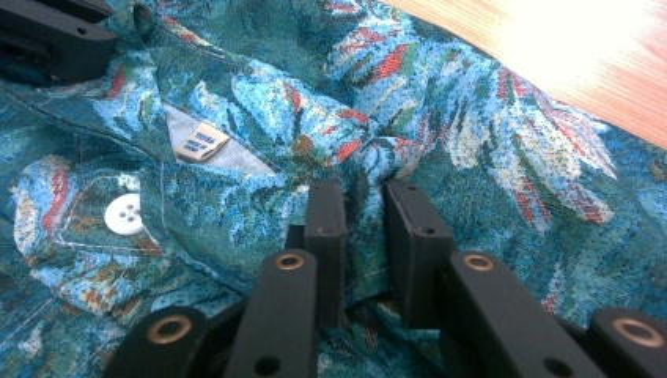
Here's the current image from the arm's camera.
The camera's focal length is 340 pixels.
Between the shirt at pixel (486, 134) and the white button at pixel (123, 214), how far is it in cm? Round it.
Around 11 cm

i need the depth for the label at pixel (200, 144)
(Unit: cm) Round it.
Around 10 cm

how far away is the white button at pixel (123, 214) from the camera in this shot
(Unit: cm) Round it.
Around 10 cm

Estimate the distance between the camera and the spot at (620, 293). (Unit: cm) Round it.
Around 9 cm

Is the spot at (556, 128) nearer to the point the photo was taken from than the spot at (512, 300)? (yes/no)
No

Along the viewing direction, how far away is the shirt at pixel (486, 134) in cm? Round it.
Around 11 cm

